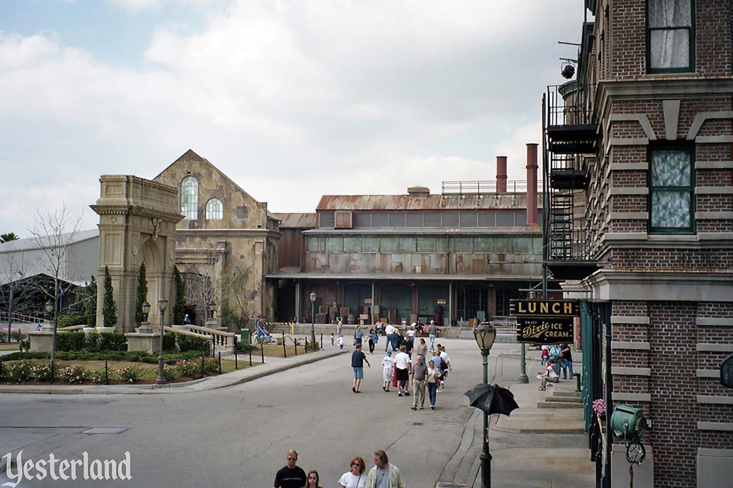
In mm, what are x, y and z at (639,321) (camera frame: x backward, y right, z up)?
(-12109, 4724, -1344)

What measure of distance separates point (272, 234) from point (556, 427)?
4453cm

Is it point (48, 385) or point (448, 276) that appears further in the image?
point (448, 276)

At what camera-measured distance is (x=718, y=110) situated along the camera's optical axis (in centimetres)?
1216

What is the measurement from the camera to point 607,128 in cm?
1296

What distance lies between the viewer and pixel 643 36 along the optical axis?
12.4 m

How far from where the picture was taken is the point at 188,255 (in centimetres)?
5925

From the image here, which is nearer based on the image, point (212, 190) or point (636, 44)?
point (636, 44)

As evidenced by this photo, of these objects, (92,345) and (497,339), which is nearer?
(92,345)

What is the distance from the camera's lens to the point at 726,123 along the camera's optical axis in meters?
12.1

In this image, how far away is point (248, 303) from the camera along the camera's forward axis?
58406 millimetres

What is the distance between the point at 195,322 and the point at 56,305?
29.8 meters

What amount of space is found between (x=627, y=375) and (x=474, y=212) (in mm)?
47612

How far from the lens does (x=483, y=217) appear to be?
5906cm

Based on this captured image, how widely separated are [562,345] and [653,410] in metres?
17.0

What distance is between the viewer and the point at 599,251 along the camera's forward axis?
14.5 metres

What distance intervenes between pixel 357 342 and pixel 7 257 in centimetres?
4481

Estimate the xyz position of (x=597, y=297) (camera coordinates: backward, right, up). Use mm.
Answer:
(-13930, 4606, -1059)

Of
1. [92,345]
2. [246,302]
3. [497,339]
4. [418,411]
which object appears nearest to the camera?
[418,411]

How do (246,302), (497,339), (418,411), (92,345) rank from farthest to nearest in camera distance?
(246,302) > (497,339) > (92,345) > (418,411)

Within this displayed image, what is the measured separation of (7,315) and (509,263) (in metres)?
42.1

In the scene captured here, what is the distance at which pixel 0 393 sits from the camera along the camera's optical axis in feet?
76.1

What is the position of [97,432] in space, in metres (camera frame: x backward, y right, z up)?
(-16.58, -6.38, -4.46)
